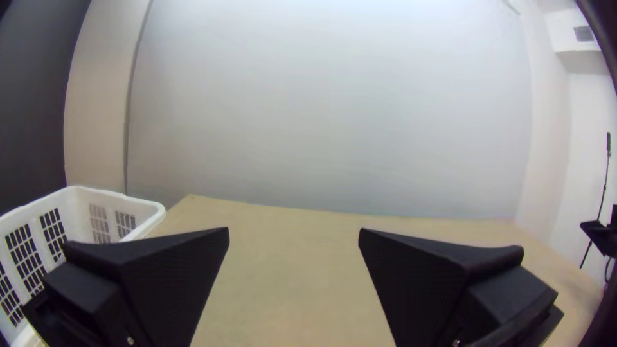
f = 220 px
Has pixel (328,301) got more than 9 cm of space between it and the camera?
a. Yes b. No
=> a
